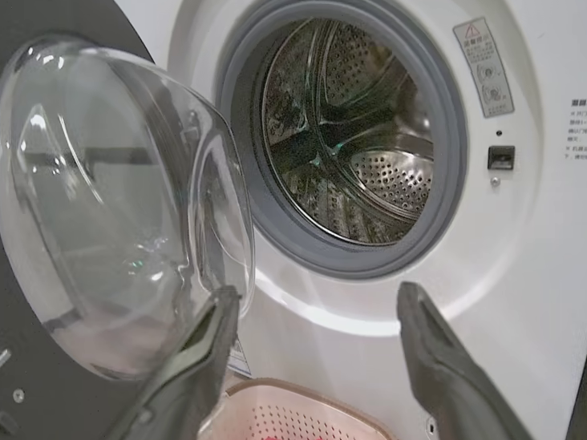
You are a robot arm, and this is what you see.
estimated 3D distance, the point at 544,394 to the point at 10,361 ... 49 centimetres
depth reading for the point at 544,394 ... 41 centimetres
the point at 390,381 range from camera ... 55 centimetres
the point at 10,361 depth value ... 21 centimetres
depth at the point at 544,55 ... 29 centimetres
closest between the point at 541,259 and the point at 319,120 ... The point at 541,259
the point at 21,75 depth (from camera) ... 25 centimetres
